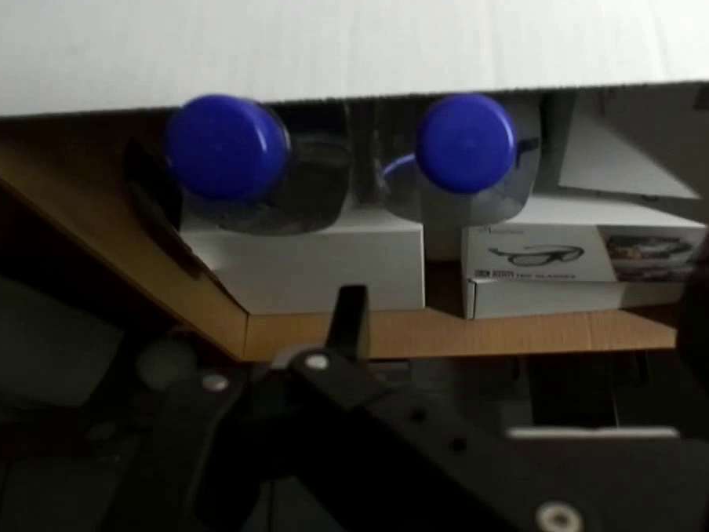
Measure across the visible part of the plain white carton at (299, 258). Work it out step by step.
Physical size ≈ 14.0 cm
Opposite edges: (202, 262), (423, 254)
Size in pixels = √((423 − 202)² + (262 − 254)²) = 221 px
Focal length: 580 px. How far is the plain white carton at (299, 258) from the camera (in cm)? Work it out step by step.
Distance from the camera = focal length × physical size ÷ size in pixels = 580 × 14.0 ÷ 221 = 36.7 cm
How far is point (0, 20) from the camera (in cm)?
19.8
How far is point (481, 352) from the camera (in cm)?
46.4
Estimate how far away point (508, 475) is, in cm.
7.6
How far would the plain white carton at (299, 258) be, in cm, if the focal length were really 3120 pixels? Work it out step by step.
Distance from the camera = focal length × physical size ÷ size in pixels = 3120 × 14.0 ÷ 221 = 197.6 cm
